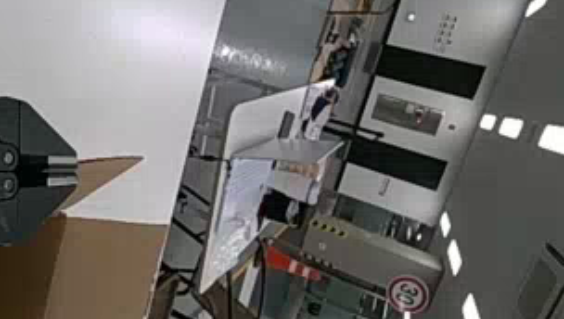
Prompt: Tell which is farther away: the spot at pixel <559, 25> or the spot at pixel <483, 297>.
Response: spot at pixel <559, 25>

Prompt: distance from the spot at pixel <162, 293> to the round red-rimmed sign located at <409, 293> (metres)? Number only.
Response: 3.79

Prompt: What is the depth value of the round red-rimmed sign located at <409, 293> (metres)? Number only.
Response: 4.73

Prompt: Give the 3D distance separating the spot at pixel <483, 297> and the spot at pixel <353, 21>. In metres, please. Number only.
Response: 3.81

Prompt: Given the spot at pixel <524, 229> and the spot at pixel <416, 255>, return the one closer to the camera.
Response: spot at pixel <524, 229>

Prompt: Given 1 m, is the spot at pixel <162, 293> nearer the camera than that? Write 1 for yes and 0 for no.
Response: 0

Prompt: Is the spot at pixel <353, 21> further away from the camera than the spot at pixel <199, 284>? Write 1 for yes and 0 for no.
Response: 1

